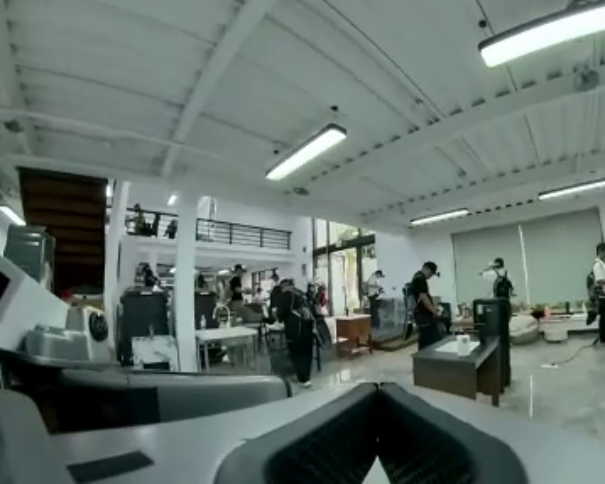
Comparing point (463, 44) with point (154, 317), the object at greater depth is point (154, 317).
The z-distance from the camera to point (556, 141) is 2.0 m.
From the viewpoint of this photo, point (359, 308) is 5.0 m away.
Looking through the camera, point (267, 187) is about 4.2 m away.
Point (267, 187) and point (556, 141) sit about 4.2 m from each other.
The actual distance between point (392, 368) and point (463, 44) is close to 4.1 m.
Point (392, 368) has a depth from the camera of 3.6 m.
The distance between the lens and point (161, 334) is 3.3 m.
